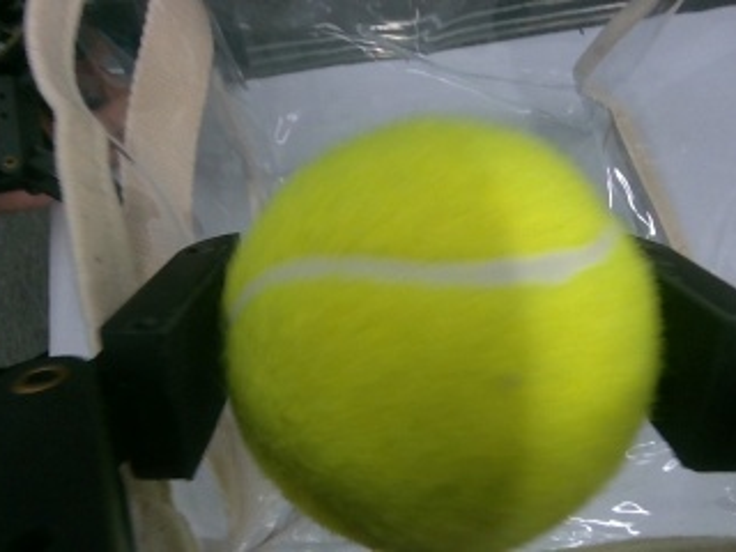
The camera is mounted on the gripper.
Give the pixel coordinates of a tennis ball. If it isn't there, say "can't see it".
Answer: (438, 334)
